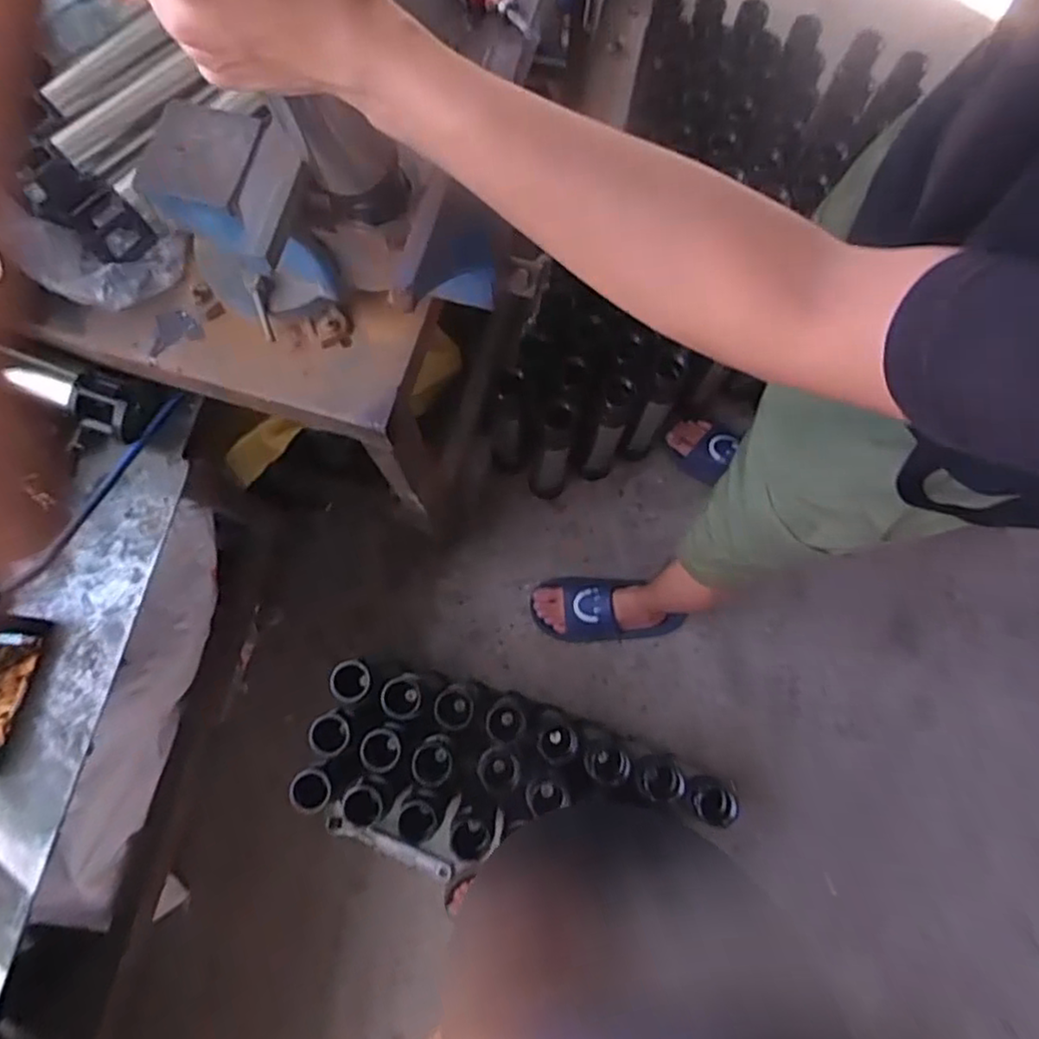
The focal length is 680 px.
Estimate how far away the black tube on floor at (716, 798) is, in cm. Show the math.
Edge pixels: (712, 776), (712, 827)
Real size ≈ 6.9 cm
Size in pixels = 827 - 776 = 51 px
Depth = focal length * real size / size in pixels = 680 * 6.9 / 51 = 92.0 cm
